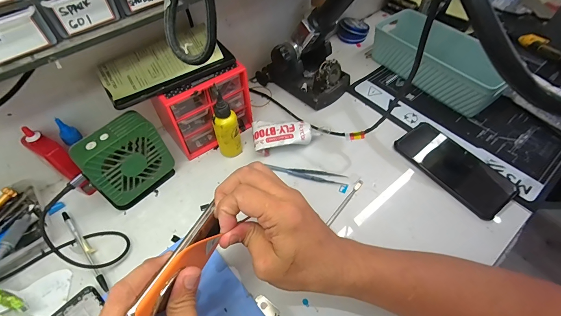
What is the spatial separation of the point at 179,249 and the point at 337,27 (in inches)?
23.38

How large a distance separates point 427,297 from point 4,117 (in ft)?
1.657

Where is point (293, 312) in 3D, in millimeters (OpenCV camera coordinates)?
(15, 175, 340)

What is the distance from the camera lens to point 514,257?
112.8 cm

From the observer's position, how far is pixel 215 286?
13.81 inches

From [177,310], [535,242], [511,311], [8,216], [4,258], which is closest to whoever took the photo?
[177,310]

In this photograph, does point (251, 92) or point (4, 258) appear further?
point (251, 92)

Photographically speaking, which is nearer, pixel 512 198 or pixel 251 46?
pixel 512 198

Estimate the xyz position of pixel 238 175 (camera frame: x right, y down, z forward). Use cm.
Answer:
(-3.9, 1.6, 27.6)

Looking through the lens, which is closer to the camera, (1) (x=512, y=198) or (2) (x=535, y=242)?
(1) (x=512, y=198)

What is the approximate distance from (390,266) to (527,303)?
131 millimetres

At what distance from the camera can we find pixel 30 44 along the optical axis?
235 millimetres

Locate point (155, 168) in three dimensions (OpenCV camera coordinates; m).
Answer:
(-0.176, 0.015, 0.418)

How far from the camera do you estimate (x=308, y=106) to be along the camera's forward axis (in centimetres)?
54.1

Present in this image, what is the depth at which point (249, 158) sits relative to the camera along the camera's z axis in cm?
46.5

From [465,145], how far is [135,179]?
49.1 cm

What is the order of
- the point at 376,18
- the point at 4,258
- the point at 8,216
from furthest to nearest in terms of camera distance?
the point at 376,18, the point at 8,216, the point at 4,258

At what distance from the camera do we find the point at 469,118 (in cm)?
50.9

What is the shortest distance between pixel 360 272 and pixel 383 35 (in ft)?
1.534

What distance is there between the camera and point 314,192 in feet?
1.442

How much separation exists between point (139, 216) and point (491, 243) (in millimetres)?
470

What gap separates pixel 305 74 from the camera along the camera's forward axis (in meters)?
0.576

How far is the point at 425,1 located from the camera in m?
0.617
